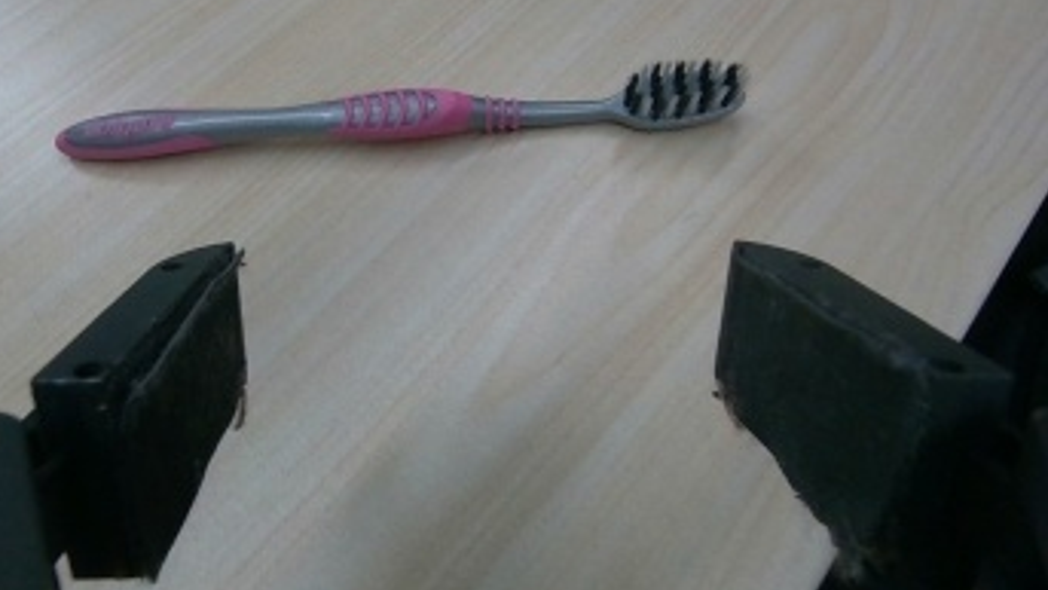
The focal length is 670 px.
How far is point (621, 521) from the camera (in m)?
0.129
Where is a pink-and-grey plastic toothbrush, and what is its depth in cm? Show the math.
Pixel: (685, 93)
Endpoints: (65, 129), (745, 92)
Apparent size = √((745 - 65)² + (129 - 92)²) = 681 px
Real size ≈ 18.4 cm
Distance from the camera = focal length · real size / apparent size = 670 · 18.4 / 681 = 18.1 cm
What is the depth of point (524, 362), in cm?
14.7
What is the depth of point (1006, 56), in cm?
17.6
